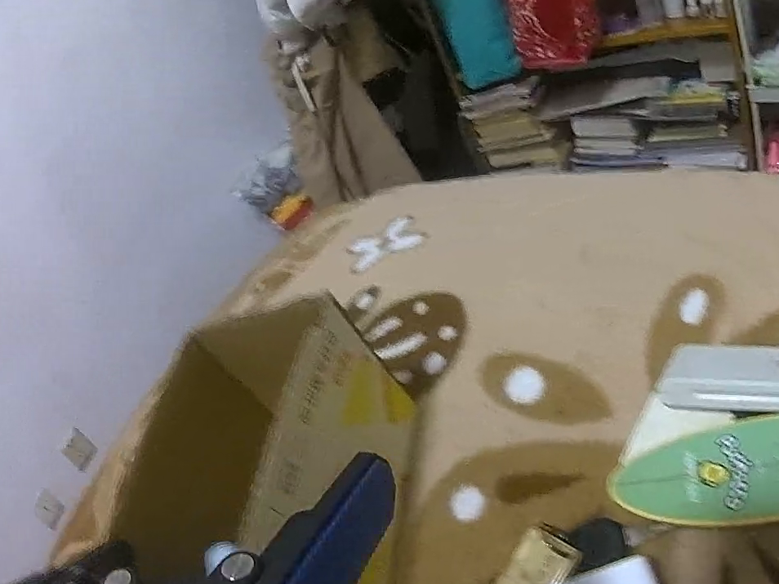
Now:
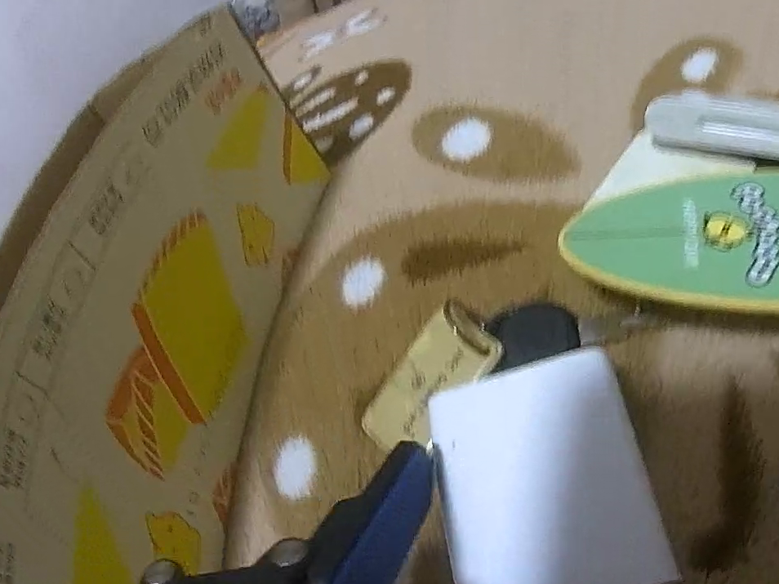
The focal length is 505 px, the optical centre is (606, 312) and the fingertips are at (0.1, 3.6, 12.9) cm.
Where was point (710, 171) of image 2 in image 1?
[703, 424]
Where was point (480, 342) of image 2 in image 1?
[566, 551]
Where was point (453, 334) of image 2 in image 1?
[546, 545]
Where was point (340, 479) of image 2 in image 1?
out of view
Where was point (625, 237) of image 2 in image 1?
[650, 482]
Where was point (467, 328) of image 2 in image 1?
[555, 542]
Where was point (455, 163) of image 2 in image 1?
[519, 406]
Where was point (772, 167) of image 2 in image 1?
[745, 416]
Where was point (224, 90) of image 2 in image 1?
[341, 367]
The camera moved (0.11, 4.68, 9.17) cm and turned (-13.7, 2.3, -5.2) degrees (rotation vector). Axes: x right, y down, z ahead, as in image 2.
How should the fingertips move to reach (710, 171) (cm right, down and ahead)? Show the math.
In image 1: (703, 424)
Lens distortion: too large to triangulate
Estimated depth ≈ 16.1 cm
Right of the camera ≈ 3.5 cm
Down from the camera ≈ -4.7 cm
From the fingertips = (right, down, depth) - fingertips = (3.5, -4.7, 16.1) - (0.1, 3.6, 12.9) = (3.4, -8.3, 3.2) cm
Between the fingers? no
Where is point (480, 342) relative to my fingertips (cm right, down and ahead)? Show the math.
In image 1: (566, 551)
Lens distortion: too large to triangulate
Estimated depth ≈ 15.1 cm
Right of the camera = (x - centre x) · depth / focal length = (480 - 606) · 15.1 / 505 = -3.8 cm
Down from the camera = (y - centre y) · depth / focal length = (342 - 312) · 15.1 / 505 = 0.9 cm
From the fingertips = (right, down, depth) - fingertips = (-3.8, 0.9, 15.1) - (0.1, 3.6, 12.9) = (-3.9, -2.7, 2.2) cm
Between the fingers? no
